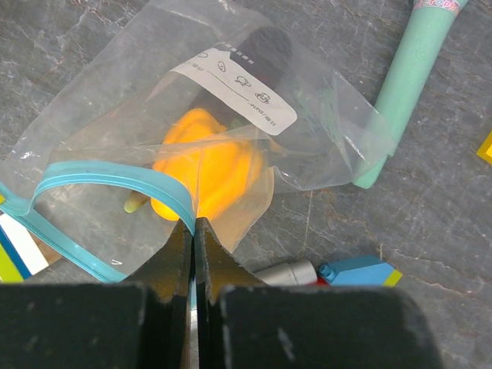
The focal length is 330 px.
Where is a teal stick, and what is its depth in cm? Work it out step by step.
Location: (433, 15)
Opposite edges: (396, 53), (431, 70)
Size in the image = sqrt((431 - 396)**2 + (70 - 53)**2) = 39 px
True size ~ 3.3 cm
Distance = focal length * true size / size in the image = 330 * 3.3 / 39 = 27.9 cm
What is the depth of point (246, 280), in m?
0.079
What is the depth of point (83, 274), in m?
0.343
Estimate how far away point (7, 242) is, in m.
0.309
